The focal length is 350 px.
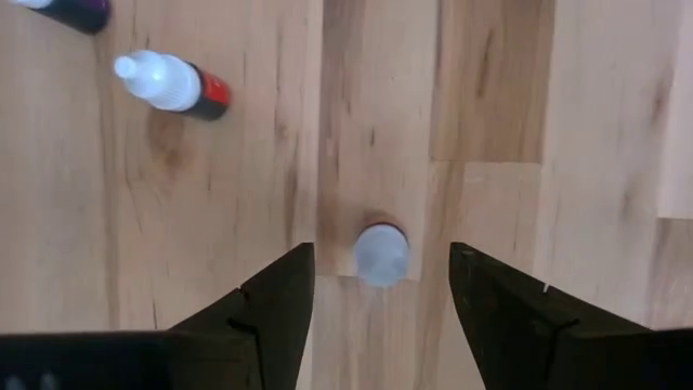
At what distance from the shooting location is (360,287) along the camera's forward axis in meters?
0.145

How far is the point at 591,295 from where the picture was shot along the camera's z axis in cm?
13.8

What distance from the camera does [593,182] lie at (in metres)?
0.134

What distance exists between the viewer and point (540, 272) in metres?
0.139

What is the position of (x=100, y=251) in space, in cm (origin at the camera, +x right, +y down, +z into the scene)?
(-11.2, 2.5, 15.4)

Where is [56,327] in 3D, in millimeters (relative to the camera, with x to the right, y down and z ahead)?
(-135, 60, 158)

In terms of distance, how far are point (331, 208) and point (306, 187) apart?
13mm

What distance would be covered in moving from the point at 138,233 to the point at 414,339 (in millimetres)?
127

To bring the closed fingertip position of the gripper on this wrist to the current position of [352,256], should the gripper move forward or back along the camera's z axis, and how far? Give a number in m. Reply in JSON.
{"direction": "forward", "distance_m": 0.035}

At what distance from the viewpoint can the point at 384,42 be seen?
137 millimetres

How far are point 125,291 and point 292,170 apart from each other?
93 millimetres

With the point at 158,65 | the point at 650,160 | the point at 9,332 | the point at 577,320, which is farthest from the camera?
the point at 9,332

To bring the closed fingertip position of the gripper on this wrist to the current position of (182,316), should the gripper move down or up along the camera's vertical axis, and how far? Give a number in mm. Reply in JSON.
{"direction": "down", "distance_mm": 35}

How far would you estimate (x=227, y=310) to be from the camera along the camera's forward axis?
0.065 metres

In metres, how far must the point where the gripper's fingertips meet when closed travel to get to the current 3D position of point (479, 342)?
0.036

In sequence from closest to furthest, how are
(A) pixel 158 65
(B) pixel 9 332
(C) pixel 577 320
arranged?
(C) pixel 577 320 → (A) pixel 158 65 → (B) pixel 9 332

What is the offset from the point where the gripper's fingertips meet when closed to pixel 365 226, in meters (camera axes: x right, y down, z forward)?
(-0.005, -0.006, 0.034)

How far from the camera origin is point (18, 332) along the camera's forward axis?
165 millimetres

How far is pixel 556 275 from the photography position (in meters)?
0.138

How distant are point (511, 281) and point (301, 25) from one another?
12.0 centimetres

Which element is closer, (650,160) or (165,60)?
(165,60)

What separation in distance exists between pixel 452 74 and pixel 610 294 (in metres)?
0.107

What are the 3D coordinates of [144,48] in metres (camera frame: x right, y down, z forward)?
(-0.087, -0.061, 0.145)

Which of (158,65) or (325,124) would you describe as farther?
(325,124)

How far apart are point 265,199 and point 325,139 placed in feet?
0.116

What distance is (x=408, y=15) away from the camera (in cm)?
13.5
